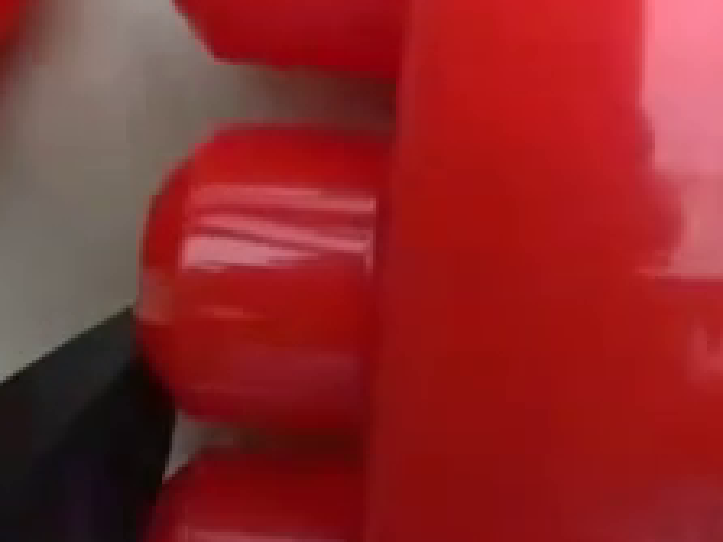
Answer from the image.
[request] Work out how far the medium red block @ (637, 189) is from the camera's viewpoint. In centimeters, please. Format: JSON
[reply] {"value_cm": 7.5}
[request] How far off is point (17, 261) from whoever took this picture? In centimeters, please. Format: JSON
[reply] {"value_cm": 11.9}
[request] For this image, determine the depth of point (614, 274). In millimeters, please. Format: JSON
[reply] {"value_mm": 77}
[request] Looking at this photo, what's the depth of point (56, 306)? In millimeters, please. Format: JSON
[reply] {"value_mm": 120}
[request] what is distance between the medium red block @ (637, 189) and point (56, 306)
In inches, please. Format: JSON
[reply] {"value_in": 2.8}
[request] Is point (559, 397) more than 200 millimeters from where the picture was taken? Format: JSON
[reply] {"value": false}
